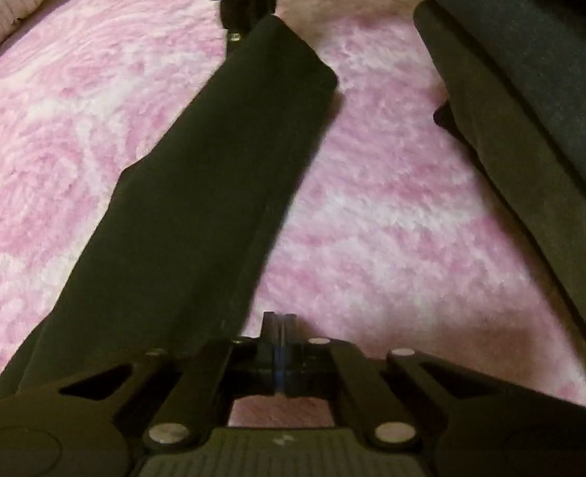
Q1. How much further from the camera does pixel x=230, y=305 appear to be than pixel x=547, y=427?
A. 120 mm B. 56 mm
A1. A

Q2. From where this photo was taken, how far away is pixel x=184, y=20?
A. 81 mm B. 128 mm C. 202 mm D. 318 mm
A2. D

Q3. depth of the fluffy pink rose-patterned blanket at x=32, y=168
A. 472 mm B. 239 mm
A3. B

Q4. Give me the direct distance from pixel x=437, y=224 to pixel x=496, y=232.
A. 54 mm B. 20 mm C. 12 mm D. 33 mm
A4. D

Q5. How much distance separates the camera from pixel x=75, y=313?
A. 224 mm B. 319 mm C. 452 mm D. 158 mm
A5. D

Q6. Measure the straight-line distance from pixel x=547, y=427 to the fluffy pink rose-patterned blanket at x=32, y=168.
A. 194 mm B. 317 mm
A6. B

